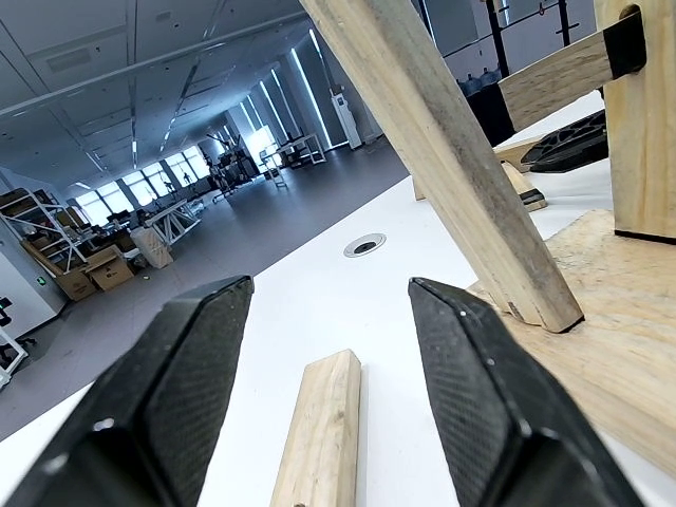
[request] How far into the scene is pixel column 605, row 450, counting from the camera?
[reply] 51 millimetres.
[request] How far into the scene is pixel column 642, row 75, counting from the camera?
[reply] 152 millimetres.
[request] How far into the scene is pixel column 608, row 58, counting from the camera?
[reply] 147 millimetres.
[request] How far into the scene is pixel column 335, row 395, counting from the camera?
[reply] 187 millimetres.
